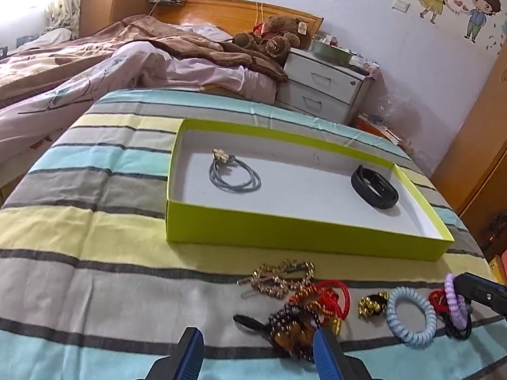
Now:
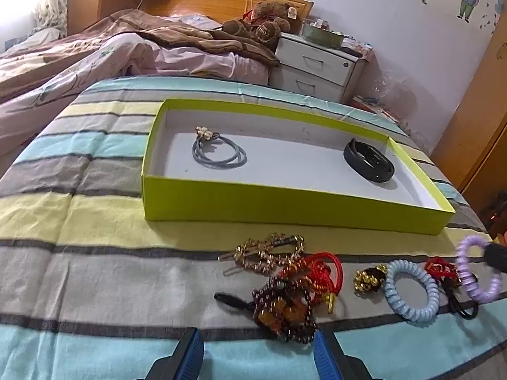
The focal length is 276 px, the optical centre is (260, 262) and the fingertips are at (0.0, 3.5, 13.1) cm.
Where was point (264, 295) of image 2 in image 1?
[280, 319]
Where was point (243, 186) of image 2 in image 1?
[260, 215]
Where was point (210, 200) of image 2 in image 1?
[230, 228]
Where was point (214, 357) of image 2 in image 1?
[233, 373]
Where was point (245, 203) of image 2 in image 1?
[260, 230]
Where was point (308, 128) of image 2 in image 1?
[318, 154]
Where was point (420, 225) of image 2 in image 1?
[421, 252]
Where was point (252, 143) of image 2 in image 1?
[265, 167]
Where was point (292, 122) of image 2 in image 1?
[304, 147]
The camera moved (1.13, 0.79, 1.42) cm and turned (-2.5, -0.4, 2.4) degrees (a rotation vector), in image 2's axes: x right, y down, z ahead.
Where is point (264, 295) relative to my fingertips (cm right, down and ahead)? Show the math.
Same point in image 1: (280, 319)
Lens distortion: small
Corrected for the turn = (280, 319) rotated by (2.5, 0.4, -2.4) degrees = (284, 306)
Shift in x = 284 - 264 = 20 px
Pixels from centre = 284 - 260 = 24 px
Depth = (focal length * move right - pixels from centre * move ahead) / shift = (276 * 1.13 - 24 * 1.42) / 20 = (311.88 - 34.08) / 20 = 277.8 / 20 = 13.9 cm
Right of the camera = (x - centre x) * depth / focal length = (264 - 260) * 13.9 / 276 = 0.2 cm
Down from the camera = (y - centre y) * depth / focal length = (295 - 262) * 13.9 / 276 = 1.7 cm
Offset = (right, down, depth) - fingertips = (0.2, 1.7, 13.9) - (0.0, 3.5, 13.1) = (0.2, -1.8, 0.8) cm
Is that point where the fingertips would close? maybe
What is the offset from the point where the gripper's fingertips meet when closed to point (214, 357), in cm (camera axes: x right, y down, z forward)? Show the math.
Same point in image 1: (233, 373)
Lens distortion: small
Corrected for the turn = (233, 373) rotated by (2.5, 0.4, -2.4) degrees = (240, 360)
Shift in x = 240 - 214 = 26 px
Pixels from centre = 240 - 260 = -20 px
Depth = (focal length * move right - pixels from centre * move ahead) / shift = (276 * 1.13 - (-20) * 1.42) / 26 = (311.88 - (-28.4)) / 26 = 340.28 / 26 = 13.1 cm
Right of the camera ~ -2.3 cm
Down from the camera ~ 4.8 cm
Offset = (right, down, depth) - fingertips = (-2.3, 4.8, 13.1) - (0.0, 3.5, 13.1) = (-2.3, 1.3, 0.0) cm
Is that point where the fingertips would close? maybe
